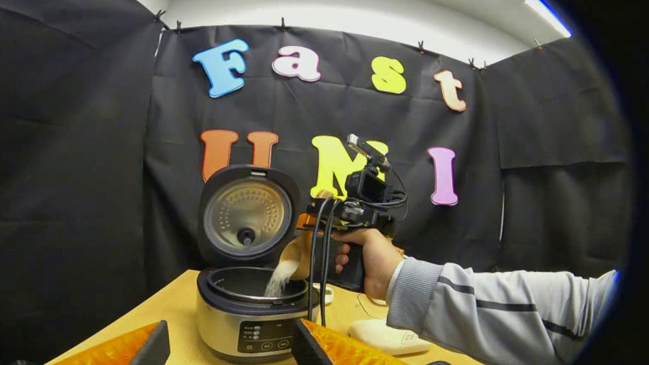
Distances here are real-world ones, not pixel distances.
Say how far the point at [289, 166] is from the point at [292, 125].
about 0.196 metres
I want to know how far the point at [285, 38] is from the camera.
about 1.136 metres
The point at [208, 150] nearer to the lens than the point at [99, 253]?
nope
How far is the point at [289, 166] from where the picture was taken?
about 1.056 metres
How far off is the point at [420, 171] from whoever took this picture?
about 1.115 metres
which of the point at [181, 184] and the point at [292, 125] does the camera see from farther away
the point at [292, 125]
